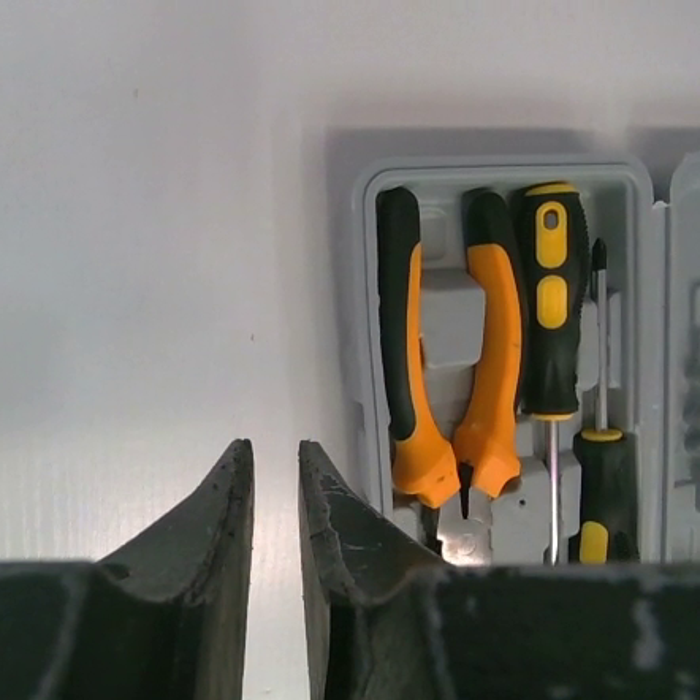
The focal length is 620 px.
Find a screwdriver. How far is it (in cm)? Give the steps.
Location: (551, 220)
Edge pixels: (551, 182), (561, 535)
Apparent size = sqrt((561 - 551)^2 + (535 - 182)^2) = 353 px
Real size ≈ 13.2 cm
Distance from the camera = focal length * real size / apparent size = 620 * 13.2 / 353 = 23.2 cm
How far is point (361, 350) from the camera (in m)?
0.20
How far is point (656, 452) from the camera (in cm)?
24.3
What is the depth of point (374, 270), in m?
0.20
